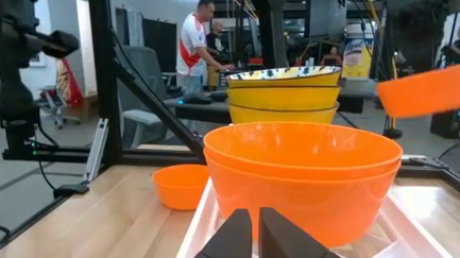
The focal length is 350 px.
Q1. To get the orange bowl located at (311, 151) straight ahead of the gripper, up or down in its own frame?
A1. down

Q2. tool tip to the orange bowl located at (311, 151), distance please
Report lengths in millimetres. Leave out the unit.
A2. 166

